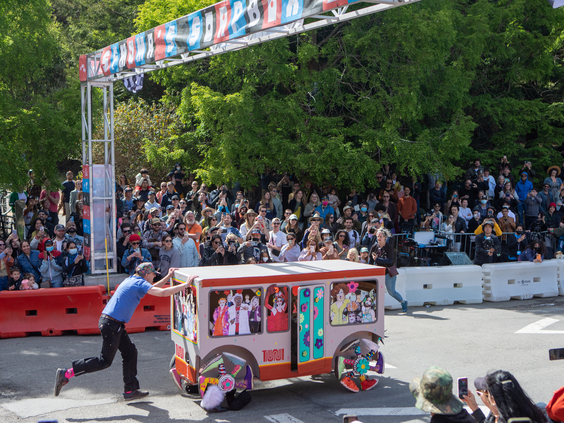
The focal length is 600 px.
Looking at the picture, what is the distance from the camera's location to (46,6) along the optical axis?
51.1ft

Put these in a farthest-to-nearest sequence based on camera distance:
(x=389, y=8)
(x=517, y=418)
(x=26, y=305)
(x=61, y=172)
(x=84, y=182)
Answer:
(x=61, y=172) → (x=84, y=182) → (x=26, y=305) → (x=389, y=8) → (x=517, y=418)

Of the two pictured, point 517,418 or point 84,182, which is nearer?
point 517,418

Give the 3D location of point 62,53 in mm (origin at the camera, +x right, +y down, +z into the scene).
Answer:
(-7576, -5462, 20650)

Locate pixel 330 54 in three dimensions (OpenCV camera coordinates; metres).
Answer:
(1.43, -4.62, 17.54)

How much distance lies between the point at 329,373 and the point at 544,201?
13.8 m

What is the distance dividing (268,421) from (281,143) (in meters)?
10.6

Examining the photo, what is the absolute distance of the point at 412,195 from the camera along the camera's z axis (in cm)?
1870

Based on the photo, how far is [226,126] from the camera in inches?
662

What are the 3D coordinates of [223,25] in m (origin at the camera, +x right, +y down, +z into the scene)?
(-0.89, -2.84, 9.08)

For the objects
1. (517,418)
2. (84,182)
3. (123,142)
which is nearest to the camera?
(517,418)

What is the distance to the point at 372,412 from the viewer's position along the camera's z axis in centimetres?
709

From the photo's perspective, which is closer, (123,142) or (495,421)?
(495,421)

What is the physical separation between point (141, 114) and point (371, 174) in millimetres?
10960

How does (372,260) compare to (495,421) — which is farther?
(372,260)

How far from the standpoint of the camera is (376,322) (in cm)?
819

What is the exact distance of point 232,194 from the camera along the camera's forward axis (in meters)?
18.5

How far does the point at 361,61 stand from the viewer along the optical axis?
17530 mm

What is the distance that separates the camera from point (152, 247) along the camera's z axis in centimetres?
1232

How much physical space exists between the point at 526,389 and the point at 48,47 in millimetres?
13731

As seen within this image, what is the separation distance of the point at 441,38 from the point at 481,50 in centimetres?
303

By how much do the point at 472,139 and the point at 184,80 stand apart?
443 inches

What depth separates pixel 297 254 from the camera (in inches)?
512
